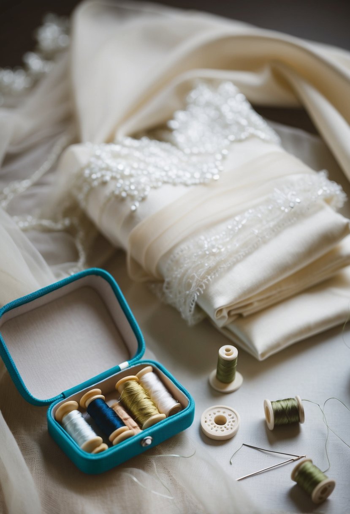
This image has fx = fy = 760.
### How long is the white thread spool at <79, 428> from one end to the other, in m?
Roughly 0.041 m.

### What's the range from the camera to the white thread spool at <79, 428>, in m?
The camera is 0.510 m from the white thread spool at <79, 428>.

